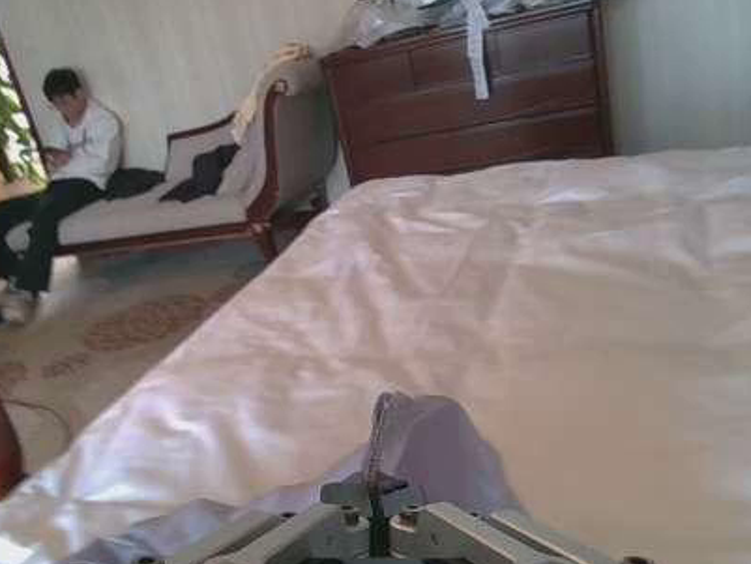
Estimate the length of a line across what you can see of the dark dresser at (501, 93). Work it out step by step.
Actual span ~ 114.1 cm
Opposite edges: (337, 121), (605, 76)
Span in the image = sqrt((605 - 337)**2 + (121 - 76)**2) = 272 px
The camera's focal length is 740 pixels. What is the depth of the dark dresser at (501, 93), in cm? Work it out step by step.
Depth = focal length * actual span / span in the image = 740 * 114.1 / 272 = 310.4 cm
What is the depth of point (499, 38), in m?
2.932
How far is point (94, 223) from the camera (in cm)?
381.1
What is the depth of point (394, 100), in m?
3.195
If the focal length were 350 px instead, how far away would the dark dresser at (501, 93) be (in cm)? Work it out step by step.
Depth = focal length * actual span / span in the image = 350 * 114.1 / 272 = 146.8 cm
